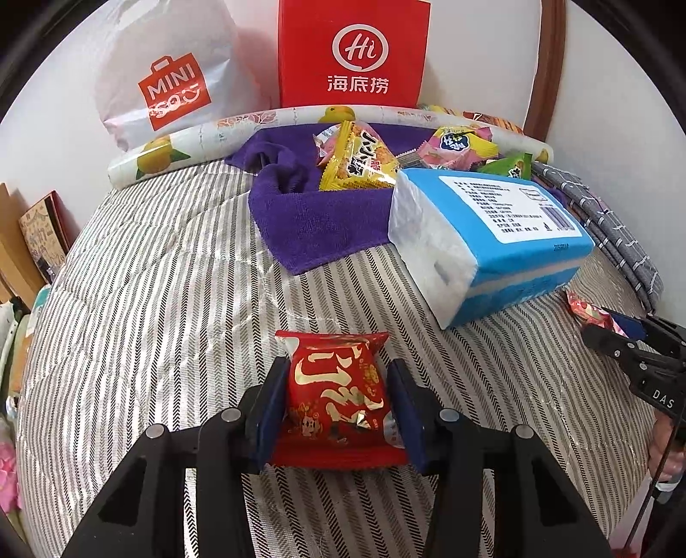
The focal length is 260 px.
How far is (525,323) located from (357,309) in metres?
0.117

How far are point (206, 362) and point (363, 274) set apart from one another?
10.9 cm

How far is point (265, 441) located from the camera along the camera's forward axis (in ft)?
0.231

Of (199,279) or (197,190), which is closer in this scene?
(199,279)

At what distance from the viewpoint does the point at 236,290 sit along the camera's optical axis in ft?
0.518

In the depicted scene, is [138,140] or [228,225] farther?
[138,140]

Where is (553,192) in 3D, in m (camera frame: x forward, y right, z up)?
(0.226, 0.266, 0.132)

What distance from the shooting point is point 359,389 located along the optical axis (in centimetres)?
9.7

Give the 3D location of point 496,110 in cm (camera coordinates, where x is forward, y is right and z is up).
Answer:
(47.0, 41.8, 49.9)

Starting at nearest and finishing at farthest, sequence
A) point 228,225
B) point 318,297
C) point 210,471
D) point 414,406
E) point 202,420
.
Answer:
point 210,471 < point 414,406 < point 202,420 < point 318,297 < point 228,225

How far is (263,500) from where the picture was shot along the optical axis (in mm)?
84

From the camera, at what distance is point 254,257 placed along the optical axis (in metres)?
0.176

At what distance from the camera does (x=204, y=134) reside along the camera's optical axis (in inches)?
10.00

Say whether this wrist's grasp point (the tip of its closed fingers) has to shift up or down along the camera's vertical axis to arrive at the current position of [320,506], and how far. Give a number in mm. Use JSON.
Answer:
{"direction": "down", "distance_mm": 52}

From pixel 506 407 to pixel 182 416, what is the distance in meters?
0.169

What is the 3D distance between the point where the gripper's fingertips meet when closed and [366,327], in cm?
2.8

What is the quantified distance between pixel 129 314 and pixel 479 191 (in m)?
0.244

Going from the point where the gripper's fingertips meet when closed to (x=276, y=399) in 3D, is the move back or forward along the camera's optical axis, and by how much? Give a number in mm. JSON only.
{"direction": "back", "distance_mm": 43}

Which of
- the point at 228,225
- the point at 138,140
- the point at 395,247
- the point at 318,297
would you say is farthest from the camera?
the point at 138,140

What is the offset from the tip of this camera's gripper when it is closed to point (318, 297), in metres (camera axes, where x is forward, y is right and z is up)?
(0.026, -0.012, 0.035)

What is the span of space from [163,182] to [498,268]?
0.365 metres

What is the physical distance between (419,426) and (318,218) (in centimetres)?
12.9

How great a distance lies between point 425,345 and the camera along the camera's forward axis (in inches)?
5.42

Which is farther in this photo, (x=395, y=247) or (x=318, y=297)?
(x=395, y=247)

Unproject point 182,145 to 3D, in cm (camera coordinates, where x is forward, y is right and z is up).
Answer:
(25.0, -19.8, 19.4)

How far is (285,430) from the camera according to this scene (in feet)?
0.297

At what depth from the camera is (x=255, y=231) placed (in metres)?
0.195
